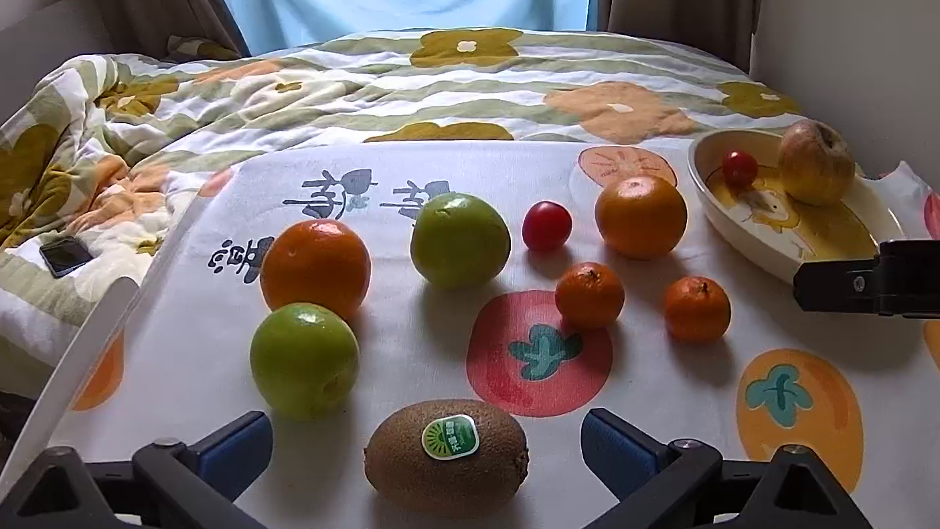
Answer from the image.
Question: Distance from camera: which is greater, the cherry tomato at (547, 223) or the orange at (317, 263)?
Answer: The cherry tomato

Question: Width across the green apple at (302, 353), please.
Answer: 5 cm

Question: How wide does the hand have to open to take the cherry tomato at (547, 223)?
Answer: 3 cm

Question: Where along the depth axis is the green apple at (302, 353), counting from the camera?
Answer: 21 cm

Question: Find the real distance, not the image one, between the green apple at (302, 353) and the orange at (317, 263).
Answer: 6 cm

